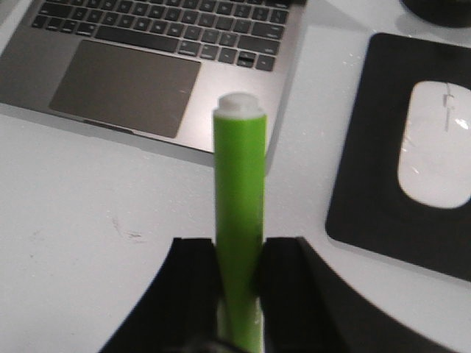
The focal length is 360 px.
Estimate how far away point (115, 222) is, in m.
0.321
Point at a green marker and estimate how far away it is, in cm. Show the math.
Position in the image: (239, 221)
Endpoints: (215, 222), (263, 222)
Size in the image = 263 - 215 = 48 px
Actual size ~ 1.4 cm
Depth = focal length * actual size / size in the image = 360 * 1.4 / 48 = 10.5 cm
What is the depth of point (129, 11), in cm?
39.2
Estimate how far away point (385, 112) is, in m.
0.327
